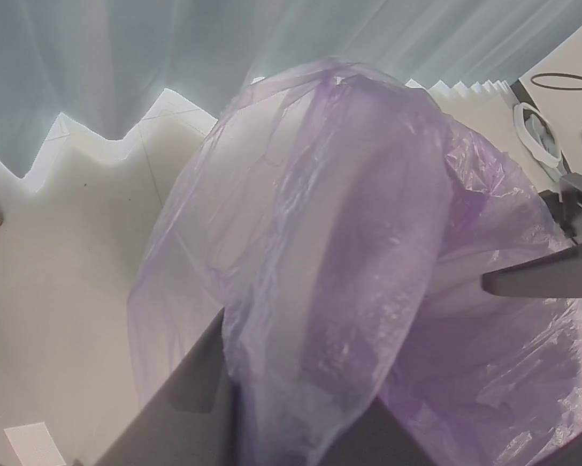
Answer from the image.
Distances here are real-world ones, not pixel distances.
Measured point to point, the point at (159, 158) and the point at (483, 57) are 1203 mm apart.
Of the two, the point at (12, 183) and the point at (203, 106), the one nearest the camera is the point at (12, 183).
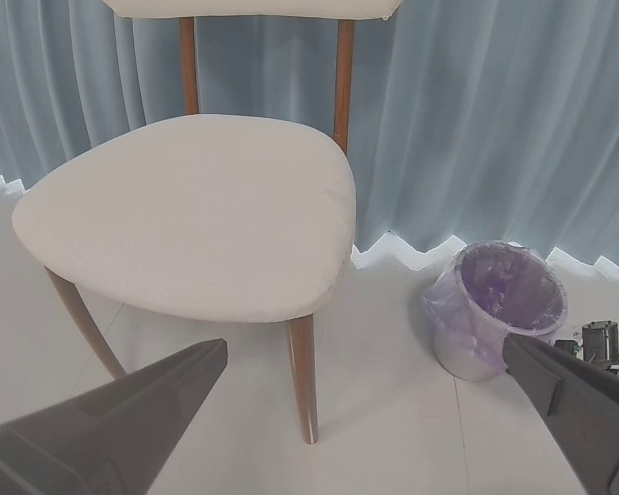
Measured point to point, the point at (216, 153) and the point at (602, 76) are 907 mm apart.
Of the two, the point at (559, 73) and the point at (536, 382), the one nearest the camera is the point at (536, 382).
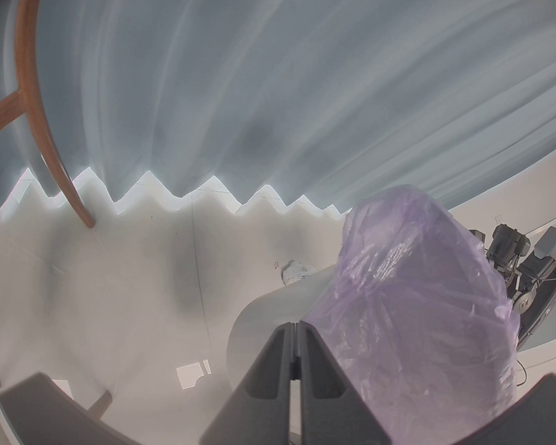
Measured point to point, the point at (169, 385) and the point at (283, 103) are 797 mm apart.
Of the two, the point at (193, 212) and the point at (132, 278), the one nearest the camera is the point at (132, 278).
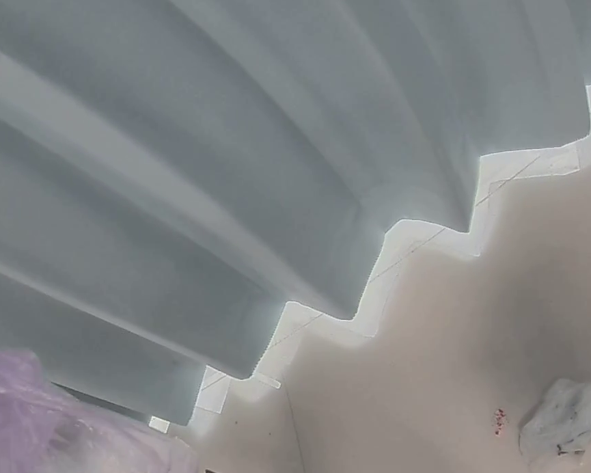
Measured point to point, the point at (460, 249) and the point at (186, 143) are 419 mm apart.
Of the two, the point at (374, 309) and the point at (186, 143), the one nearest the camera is the point at (186, 143).
